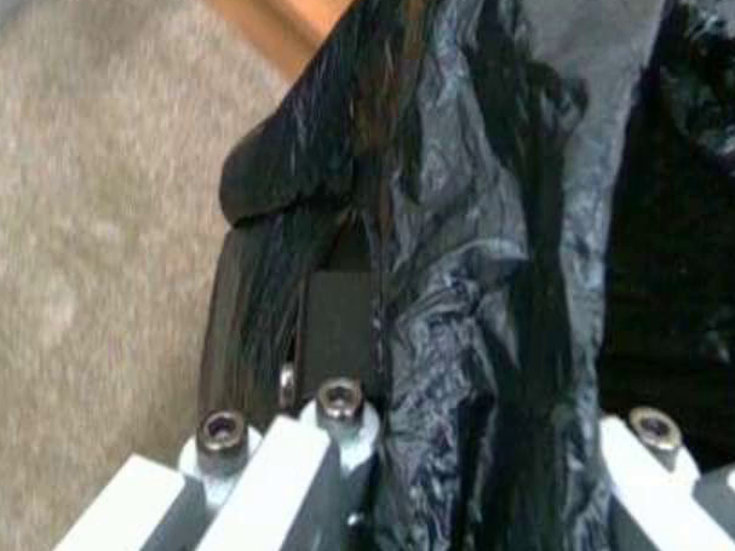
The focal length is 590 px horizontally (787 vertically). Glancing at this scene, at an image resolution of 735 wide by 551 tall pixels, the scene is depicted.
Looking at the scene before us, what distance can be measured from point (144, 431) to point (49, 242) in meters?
0.126

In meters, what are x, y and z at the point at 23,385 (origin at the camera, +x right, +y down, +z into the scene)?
(-0.223, 0.053, 0.372)

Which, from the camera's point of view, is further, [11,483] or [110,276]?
[110,276]

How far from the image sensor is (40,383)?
1.238 ft

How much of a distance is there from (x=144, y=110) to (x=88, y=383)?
198 mm

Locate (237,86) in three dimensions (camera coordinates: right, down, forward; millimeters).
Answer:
(-129, -140, 576)

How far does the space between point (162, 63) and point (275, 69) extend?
0.122 metres

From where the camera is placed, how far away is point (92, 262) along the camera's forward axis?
427 millimetres

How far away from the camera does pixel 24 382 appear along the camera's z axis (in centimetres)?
37.3

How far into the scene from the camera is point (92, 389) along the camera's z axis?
0.394 metres

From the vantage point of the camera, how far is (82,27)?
19.81 inches

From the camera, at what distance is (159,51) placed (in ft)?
1.772

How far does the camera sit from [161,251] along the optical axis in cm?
46.0

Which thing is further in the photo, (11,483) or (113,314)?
(113,314)

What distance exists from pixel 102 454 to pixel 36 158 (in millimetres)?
181

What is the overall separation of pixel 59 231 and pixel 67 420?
11.0 centimetres

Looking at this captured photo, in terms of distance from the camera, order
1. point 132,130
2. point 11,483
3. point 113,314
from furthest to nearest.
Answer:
point 132,130 > point 113,314 > point 11,483

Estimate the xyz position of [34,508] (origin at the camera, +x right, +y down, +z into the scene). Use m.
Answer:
(-0.203, 0.106, 0.351)

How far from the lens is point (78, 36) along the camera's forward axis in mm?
496

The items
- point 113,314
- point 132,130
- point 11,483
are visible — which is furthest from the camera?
point 132,130

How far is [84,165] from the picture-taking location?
17.89 inches

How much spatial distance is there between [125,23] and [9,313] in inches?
9.61

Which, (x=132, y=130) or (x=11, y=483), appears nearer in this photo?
(x=11, y=483)
